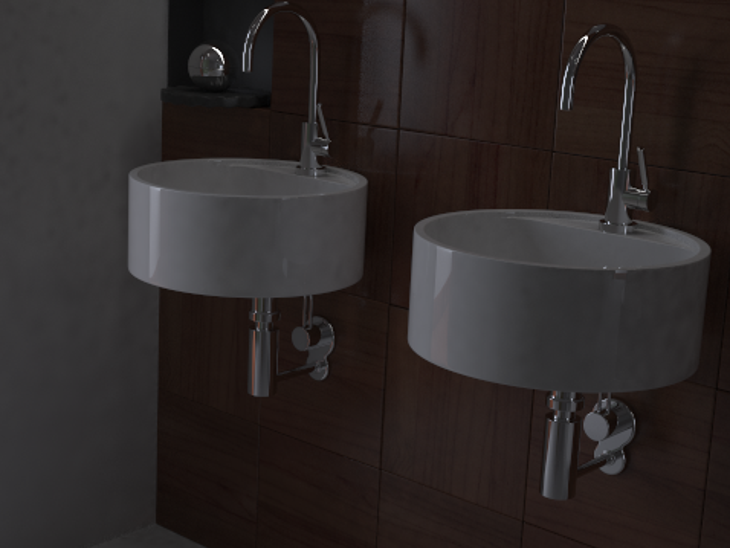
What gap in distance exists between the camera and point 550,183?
220cm

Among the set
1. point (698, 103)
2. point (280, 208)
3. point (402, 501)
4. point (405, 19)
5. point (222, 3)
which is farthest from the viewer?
point (222, 3)

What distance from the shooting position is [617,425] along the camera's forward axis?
7.03ft

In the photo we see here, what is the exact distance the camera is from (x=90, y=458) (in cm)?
281

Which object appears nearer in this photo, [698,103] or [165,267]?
[698,103]

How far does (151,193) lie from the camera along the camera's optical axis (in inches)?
86.9

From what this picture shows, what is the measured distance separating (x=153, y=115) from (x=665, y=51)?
1145 millimetres

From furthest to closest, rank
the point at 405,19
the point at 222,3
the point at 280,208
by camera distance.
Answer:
1. the point at 222,3
2. the point at 405,19
3. the point at 280,208

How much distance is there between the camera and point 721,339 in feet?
6.71

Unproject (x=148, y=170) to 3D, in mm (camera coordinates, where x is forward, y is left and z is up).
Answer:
(2401, 386, 186)

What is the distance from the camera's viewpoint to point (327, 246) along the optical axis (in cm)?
223

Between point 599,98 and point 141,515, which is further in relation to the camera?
point 141,515

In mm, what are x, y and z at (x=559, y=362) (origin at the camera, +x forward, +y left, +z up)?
(1783, -252, -115)

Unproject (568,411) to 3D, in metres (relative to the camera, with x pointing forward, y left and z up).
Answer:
(2.02, -0.30, -0.20)

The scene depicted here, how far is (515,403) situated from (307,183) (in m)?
0.54

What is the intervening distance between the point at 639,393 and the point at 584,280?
45cm

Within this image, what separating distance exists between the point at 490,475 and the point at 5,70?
115cm

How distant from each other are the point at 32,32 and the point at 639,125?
45.0 inches

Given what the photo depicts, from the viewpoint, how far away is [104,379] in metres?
2.80

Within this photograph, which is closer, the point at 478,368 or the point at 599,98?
the point at 478,368

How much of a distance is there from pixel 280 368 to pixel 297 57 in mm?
609

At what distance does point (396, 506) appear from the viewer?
2.52 meters

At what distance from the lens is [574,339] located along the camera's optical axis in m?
1.77
